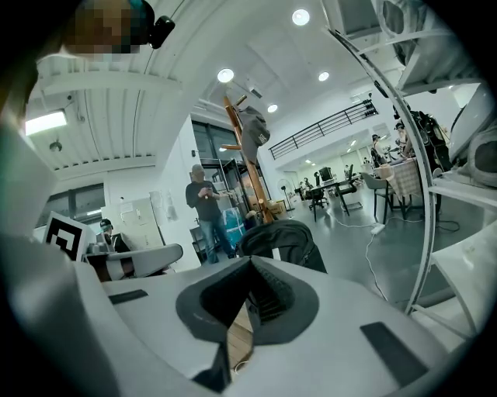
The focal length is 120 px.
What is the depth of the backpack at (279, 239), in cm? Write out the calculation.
Physical span ~ 22.7 cm
Edges: (244, 233), (317, 247)
Apparent span = sqrt((317 - 244)**2 + (247 - 233)**2) = 74 px
Depth = focal length * physical span / apparent span = 120 * 22.7 / 74 = 36.8 cm
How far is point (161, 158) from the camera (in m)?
2.229
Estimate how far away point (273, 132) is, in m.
6.085
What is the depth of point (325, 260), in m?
1.143
